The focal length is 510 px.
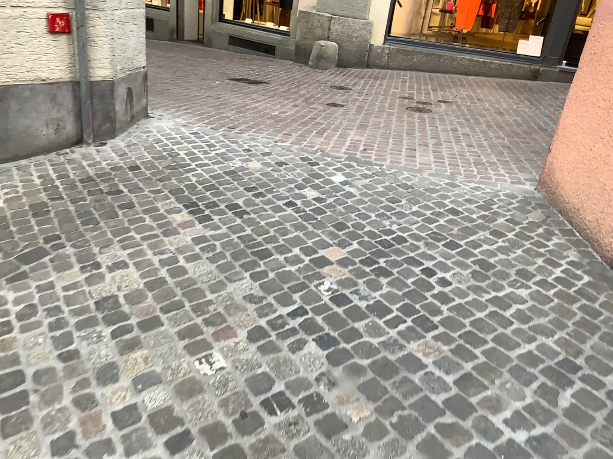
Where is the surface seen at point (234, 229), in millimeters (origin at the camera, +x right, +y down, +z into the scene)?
(-360, -2, 2742)

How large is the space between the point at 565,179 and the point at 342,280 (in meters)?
1.62

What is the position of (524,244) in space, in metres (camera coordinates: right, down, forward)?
(1.21, 0.08, 2.76)

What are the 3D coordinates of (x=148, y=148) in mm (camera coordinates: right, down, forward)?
(-1127, -602, 3750)

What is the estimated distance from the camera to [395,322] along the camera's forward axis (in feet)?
6.95

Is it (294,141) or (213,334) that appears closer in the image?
(213,334)

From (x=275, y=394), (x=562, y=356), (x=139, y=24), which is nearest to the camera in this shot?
(x=275, y=394)

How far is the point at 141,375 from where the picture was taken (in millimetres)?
1832

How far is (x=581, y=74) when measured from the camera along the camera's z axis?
10.1 feet

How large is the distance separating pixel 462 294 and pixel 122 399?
149cm

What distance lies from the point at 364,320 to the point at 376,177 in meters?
1.56

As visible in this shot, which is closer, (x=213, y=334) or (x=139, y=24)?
(x=213, y=334)

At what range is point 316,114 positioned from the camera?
4973 millimetres

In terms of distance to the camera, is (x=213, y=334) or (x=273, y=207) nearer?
(x=213, y=334)

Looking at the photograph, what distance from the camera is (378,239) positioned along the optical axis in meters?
2.73

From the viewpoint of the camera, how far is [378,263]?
8.27 ft

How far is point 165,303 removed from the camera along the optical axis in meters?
2.18

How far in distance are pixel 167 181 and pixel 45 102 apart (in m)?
1.03

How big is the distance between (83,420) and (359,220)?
1758 millimetres

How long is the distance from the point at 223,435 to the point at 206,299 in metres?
0.71

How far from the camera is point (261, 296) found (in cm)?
225

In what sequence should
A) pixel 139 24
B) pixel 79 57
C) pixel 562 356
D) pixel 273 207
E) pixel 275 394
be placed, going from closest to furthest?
pixel 275 394 < pixel 562 356 < pixel 273 207 < pixel 79 57 < pixel 139 24

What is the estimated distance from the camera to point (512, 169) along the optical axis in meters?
3.84
